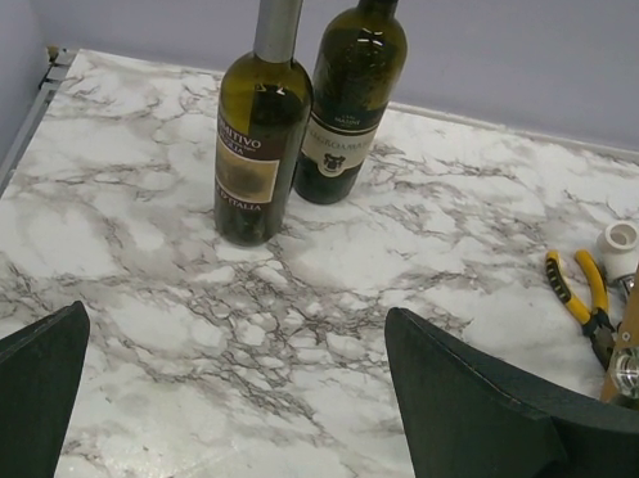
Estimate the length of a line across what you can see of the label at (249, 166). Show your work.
Actual size: about 5.6 cm
Endpoints: (216, 159), (277, 173)
Apparent size = sqrt((277 - 216)^2 + (173 - 159)^2) = 63 px
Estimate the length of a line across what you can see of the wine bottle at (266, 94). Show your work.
Actual size: about 7.0 cm
Endpoints: (220, 90), (311, 98)
Apparent size = sqrt((311 - 220)^2 + (98 - 90)^2) = 91 px
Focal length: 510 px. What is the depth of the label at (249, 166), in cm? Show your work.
Distance from the camera = focal length * actual size / apparent size = 510 * 5.6 / 63 = 45.3 cm
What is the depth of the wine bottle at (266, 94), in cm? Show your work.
Distance from the camera = focal length * actual size / apparent size = 510 * 7.0 / 91 = 39.2 cm
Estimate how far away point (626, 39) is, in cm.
55.6
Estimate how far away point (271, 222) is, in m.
0.506
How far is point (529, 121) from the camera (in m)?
0.668
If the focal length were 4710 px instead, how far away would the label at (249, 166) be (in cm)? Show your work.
Distance from the camera = focal length * actual size / apparent size = 4710 * 5.6 / 63 = 418.7 cm
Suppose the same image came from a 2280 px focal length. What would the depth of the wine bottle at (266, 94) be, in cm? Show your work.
Distance from the camera = focal length * actual size / apparent size = 2280 * 7.0 / 91 = 175.4 cm
